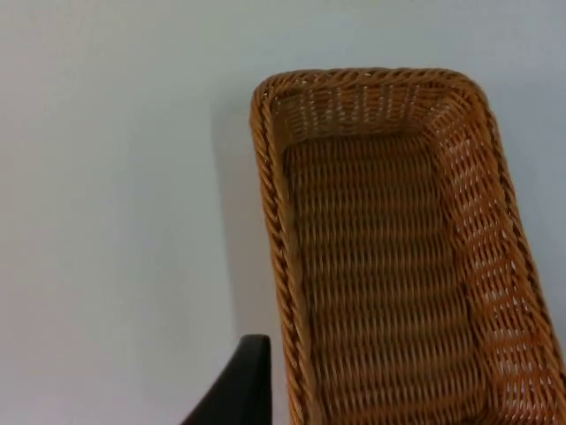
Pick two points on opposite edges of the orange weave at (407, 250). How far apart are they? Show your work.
Actual size ≈ 18.2 cm
Edge pixels: (274, 269), (524, 234)
Apparent size = √((524 - 274)² + (269 - 234)²) = 252 px
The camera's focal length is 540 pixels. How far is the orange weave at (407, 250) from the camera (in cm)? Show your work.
Distance = focal length · actual size / apparent size = 540 · 18.2 / 252 = 39.0 cm
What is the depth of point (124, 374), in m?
0.373
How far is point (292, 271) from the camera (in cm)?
35.2
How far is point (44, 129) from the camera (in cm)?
43.0
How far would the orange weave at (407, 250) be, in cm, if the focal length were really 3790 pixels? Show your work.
Distance = focal length · actual size / apparent size = 3790 · 18.2 / 252 = 273.7 cm
